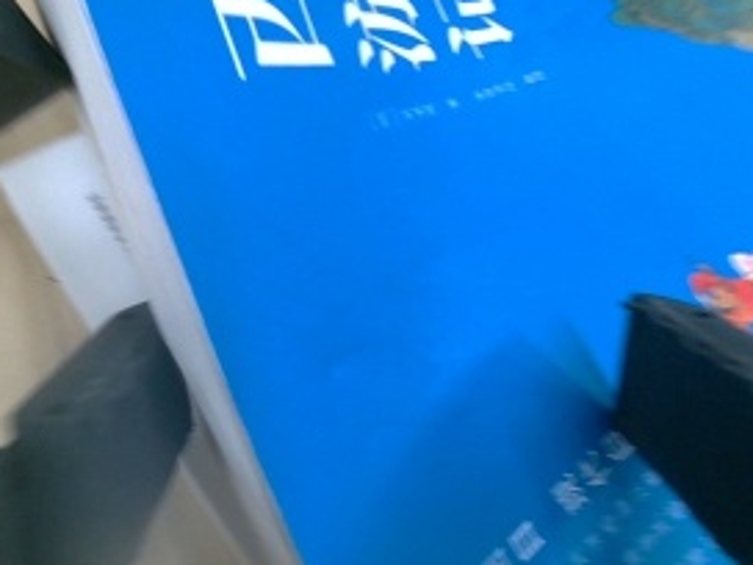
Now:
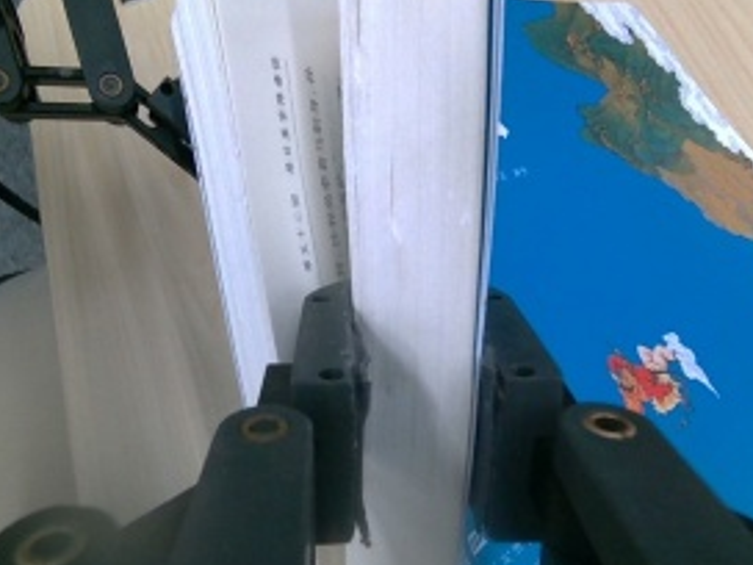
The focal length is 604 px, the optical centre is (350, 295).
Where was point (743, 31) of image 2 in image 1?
out of view
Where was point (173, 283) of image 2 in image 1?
out of view
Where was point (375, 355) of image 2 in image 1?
moved
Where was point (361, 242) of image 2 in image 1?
moved
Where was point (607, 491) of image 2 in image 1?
on the gripper
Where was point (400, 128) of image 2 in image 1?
moved
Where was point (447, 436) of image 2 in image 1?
moved
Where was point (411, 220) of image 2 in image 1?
moved
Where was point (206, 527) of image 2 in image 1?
on the gripper
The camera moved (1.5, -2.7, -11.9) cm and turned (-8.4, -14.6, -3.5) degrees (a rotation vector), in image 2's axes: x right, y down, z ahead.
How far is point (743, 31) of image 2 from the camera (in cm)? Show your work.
Match in image 1: out of view, so can't triangulate
Estimated depth ~ 30.0 cm
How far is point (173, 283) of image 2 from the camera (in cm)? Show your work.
Match in image 1: out of view, so can't triangulate
Estimated depth ~ 27.5 cm
